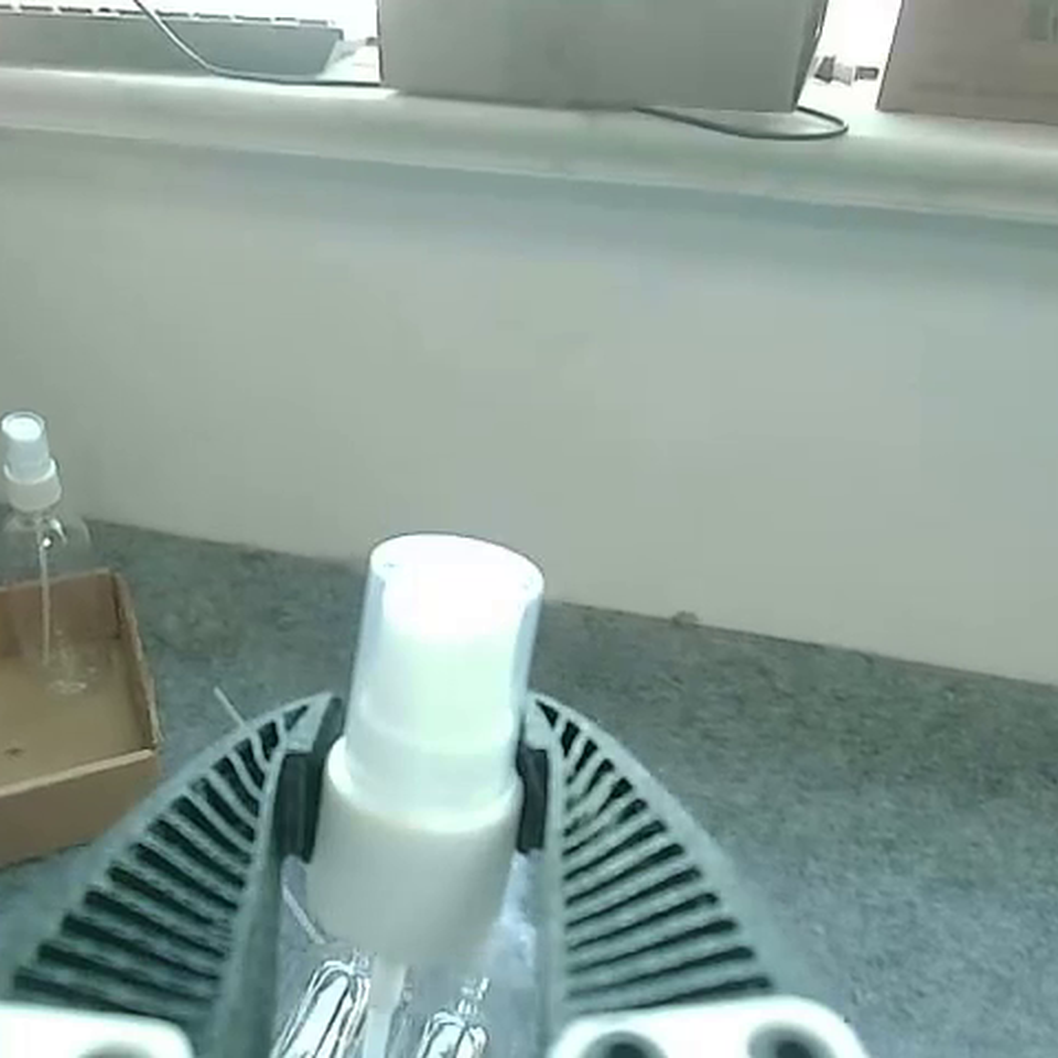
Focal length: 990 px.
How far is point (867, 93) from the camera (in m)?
0.475
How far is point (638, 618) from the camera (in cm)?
56.2
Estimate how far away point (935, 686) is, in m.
0.517
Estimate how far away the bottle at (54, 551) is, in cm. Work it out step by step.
True size ≈ 4.1 cm
Edges: (0, 562), (90, 544)
Size in the image = sqrt((90 - 0)^2 + (562 - 544)^2) = 92 px
Distance from the camera = focal length * true size / size in the image = 990 * 4.1 / 92 = 44.1 cm
